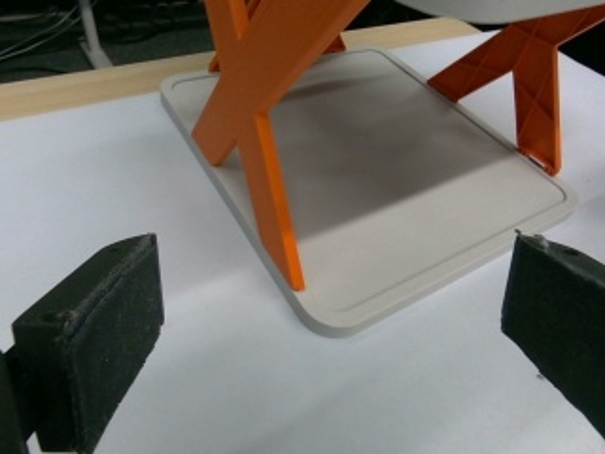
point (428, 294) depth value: 10 inches.
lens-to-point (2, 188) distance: 10 inches.
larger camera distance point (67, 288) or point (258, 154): Point (258, 154).
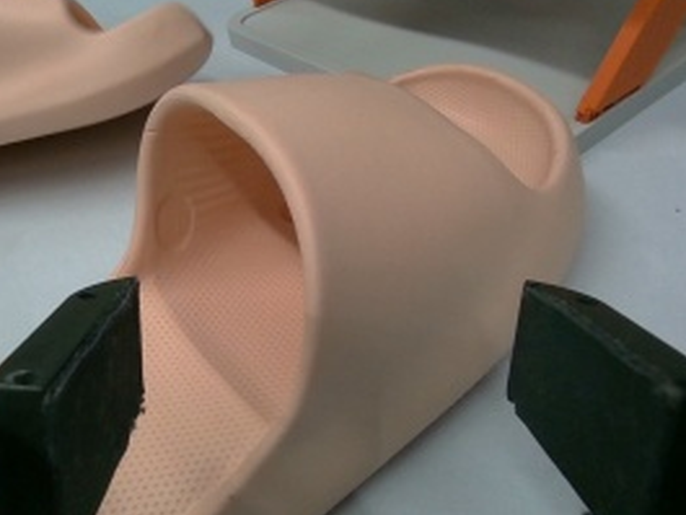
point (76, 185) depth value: 11 inches.
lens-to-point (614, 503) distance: 3 inches.
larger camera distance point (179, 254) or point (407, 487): Point (179, 254).
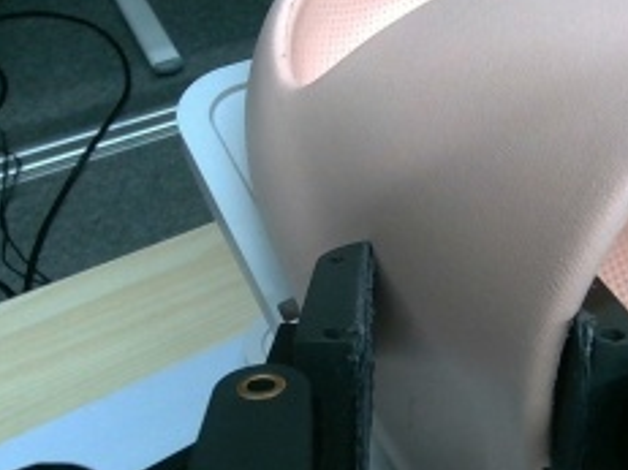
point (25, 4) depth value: 63 inches.
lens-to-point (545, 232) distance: 3 inches.
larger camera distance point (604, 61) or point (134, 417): Point (134, 417).
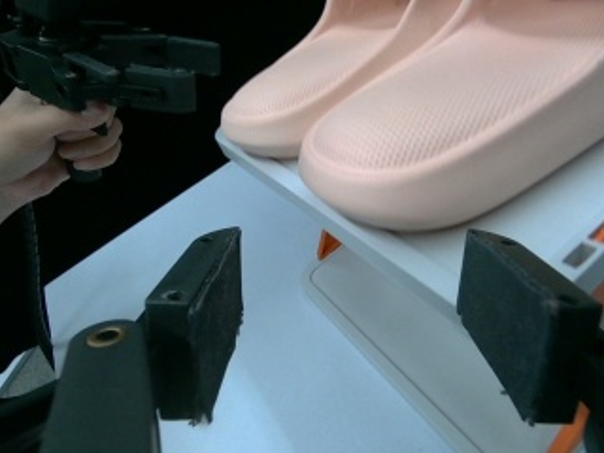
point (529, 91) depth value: 5 inches.
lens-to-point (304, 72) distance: 9 inches.
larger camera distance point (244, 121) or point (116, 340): Point (244, 121).
